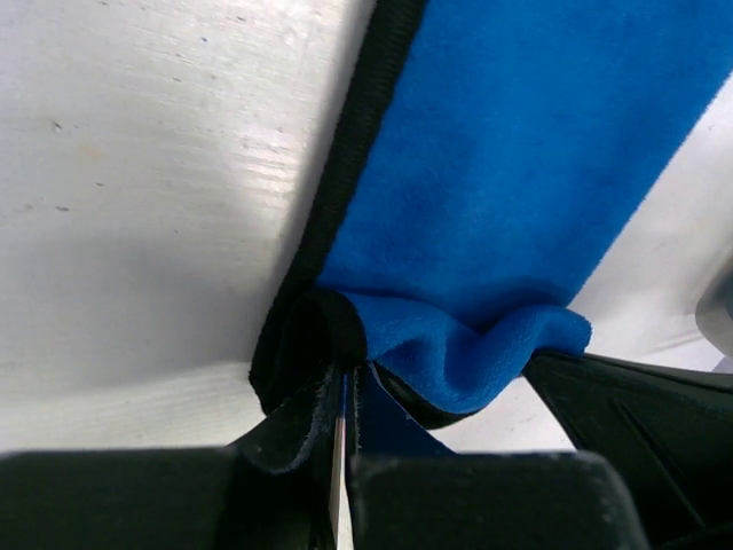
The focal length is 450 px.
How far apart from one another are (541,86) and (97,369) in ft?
0.484

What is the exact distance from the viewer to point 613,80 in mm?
143

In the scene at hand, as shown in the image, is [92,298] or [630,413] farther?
[630,413]

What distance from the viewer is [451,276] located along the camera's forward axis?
15.8 centimetres

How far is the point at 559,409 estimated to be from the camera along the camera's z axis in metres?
0.186

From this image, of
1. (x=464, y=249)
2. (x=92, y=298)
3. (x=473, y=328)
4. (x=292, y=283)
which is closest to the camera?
(x=92, y=298)

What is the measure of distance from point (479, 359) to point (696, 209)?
0.189 m

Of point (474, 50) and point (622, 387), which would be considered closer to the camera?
point (474, 50)

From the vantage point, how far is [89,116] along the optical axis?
86mm

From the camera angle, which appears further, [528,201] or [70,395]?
[528,201]

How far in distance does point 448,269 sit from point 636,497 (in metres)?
0.117

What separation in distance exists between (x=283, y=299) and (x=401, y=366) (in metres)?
0.042

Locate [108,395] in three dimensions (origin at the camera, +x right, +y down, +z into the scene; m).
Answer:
(-0.075, 0.033, 0.125)

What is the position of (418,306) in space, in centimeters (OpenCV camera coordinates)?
(1.5, 0.9, 15.0)

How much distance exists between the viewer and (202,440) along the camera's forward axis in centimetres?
15.4

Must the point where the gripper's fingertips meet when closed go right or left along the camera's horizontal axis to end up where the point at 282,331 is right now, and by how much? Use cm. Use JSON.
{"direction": "left", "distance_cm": 1.9}

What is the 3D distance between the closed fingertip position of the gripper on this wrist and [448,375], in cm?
3.4

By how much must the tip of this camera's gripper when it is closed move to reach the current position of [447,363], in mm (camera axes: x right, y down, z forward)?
(33, 5, 5)

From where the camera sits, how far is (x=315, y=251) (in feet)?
0.412

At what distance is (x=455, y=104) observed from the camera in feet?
0.388

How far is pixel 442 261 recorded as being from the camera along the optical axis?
0.495ft

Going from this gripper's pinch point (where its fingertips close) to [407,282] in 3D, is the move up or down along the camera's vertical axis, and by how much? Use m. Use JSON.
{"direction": "up", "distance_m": 0.023}

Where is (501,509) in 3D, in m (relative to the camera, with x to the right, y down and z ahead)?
(0.009, 0.016, 0.031)

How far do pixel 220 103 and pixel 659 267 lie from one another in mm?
279

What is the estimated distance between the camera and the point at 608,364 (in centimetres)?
17.9

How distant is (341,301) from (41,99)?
0.080 metres

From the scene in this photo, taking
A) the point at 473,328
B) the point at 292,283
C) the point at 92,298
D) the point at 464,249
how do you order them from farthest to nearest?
the point at 473,328, the point at 464,249, the point at 292,283, the point at 92,298
